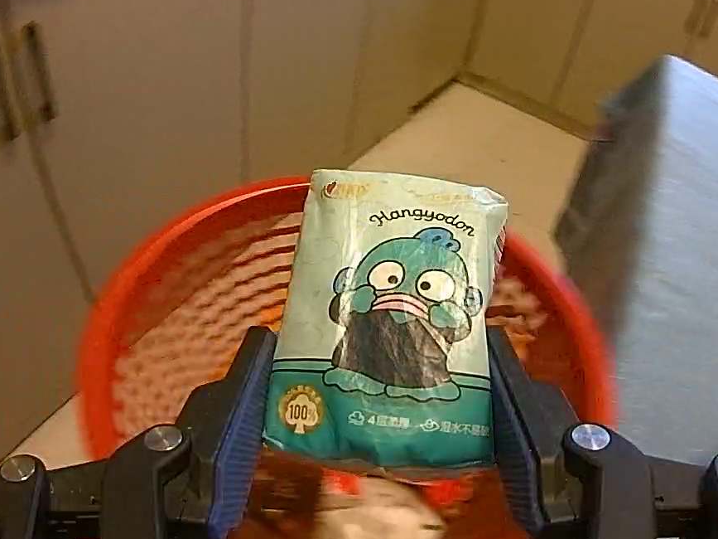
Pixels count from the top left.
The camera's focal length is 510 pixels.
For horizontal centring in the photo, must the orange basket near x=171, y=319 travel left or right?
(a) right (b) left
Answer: a
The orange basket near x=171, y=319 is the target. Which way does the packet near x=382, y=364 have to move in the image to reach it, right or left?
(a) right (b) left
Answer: b
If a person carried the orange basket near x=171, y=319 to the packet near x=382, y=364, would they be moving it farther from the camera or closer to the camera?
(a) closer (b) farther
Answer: a
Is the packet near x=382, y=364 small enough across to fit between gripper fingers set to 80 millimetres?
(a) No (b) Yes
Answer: b
